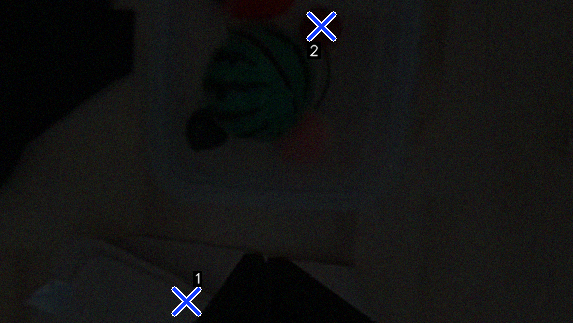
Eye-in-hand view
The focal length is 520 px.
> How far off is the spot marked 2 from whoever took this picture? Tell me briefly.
I'd say 31.1 cm.
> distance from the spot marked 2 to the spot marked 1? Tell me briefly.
Somewhere around 18.1 cm.
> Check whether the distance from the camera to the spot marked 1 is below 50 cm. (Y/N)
Y
